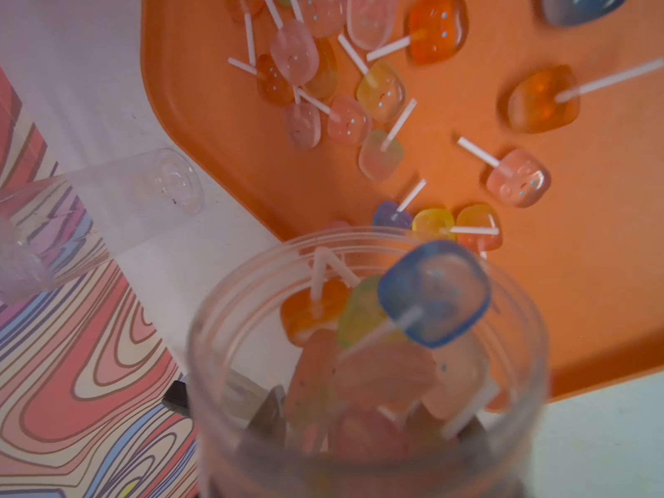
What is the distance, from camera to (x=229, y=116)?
17.9cm

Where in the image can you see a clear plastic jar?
(223, 388)

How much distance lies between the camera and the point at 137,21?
0.183 m

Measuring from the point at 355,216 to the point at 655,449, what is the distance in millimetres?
211

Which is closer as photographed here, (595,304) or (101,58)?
(595,304)

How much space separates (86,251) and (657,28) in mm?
272

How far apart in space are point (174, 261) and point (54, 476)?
12.95 inches

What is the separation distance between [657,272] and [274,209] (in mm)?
201

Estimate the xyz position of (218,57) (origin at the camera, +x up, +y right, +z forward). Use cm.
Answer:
(10.3, -6.5, 16.3)

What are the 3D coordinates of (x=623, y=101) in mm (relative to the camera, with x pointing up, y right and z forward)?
(49, 103, 91)

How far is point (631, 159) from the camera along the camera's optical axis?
0.097 meters

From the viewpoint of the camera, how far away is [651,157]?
0.309 feet

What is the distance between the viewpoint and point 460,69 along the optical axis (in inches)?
4.24

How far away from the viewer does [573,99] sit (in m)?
0.095

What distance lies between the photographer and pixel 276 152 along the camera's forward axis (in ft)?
0.569

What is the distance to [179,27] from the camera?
16.6 cm

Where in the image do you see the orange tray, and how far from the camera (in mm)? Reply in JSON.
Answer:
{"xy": [594, 259], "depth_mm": 118}

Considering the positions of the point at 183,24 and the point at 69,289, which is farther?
the point at 69,289

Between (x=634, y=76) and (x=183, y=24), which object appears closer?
(x=634, y=76)
